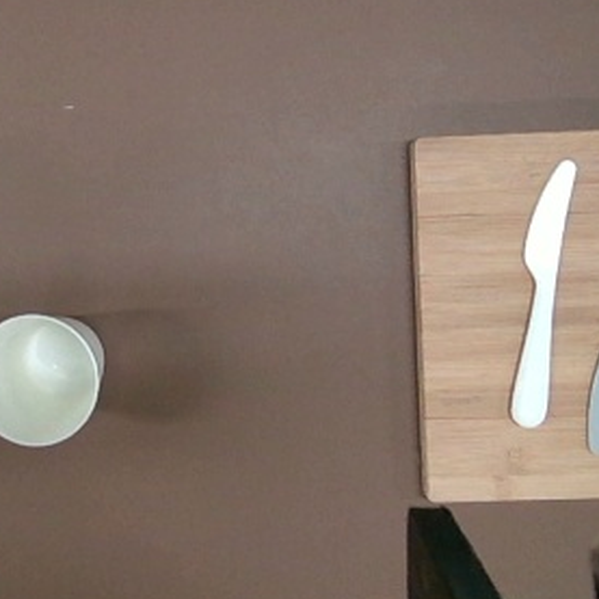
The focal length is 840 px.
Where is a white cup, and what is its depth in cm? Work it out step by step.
Position in the image: (40, 364)
Edge pixels: (25, 445), (43, 316)
Apparent span = sqrt((43 - 25)^2 + (445 - 316)^2) = 130 px
True span: about 8.0 cm
Distance = focal length * true span / apparent span = 840 * 8.0 / 130 = 51.7 cm
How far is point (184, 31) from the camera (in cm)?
56.7
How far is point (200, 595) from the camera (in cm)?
55.8
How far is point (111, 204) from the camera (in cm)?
56.7
